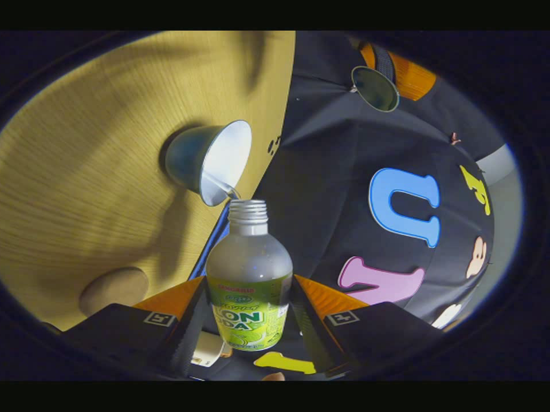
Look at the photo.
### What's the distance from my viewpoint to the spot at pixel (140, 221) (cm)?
~12.1 centimetres

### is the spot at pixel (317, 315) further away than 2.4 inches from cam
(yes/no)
Yes

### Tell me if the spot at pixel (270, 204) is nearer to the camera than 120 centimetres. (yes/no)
Yes

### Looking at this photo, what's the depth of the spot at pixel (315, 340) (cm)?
~6.0 centimetres

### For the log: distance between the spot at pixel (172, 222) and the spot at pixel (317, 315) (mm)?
~188 millimetres

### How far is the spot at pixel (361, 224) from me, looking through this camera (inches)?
~18.9 inches

